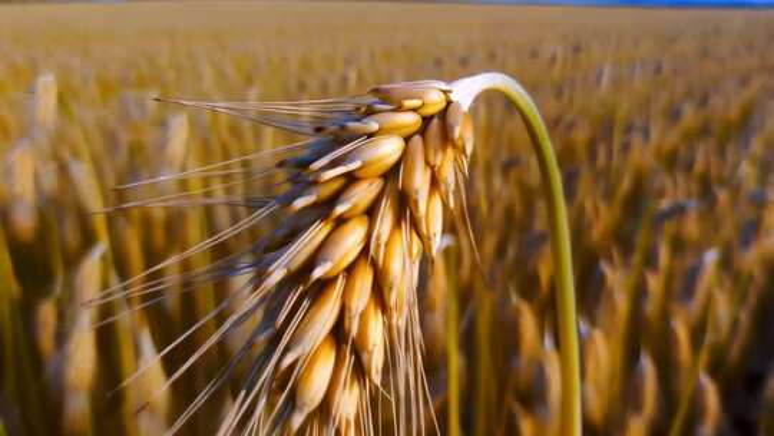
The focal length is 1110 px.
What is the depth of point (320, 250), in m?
0.111
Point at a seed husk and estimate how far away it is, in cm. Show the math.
Location: (416, 181)
Endpoints: (413, 136), (423, 237)
Apparent span = √((423 - 413)² + (237 - 136)²) = 101 px
True span ≈ 1.0 cm
Depth = focal length · true span / apparent span = 1110 · 1.0 / 101 = 11.0 cm
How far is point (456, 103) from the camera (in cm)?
11.2
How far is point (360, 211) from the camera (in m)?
0.112
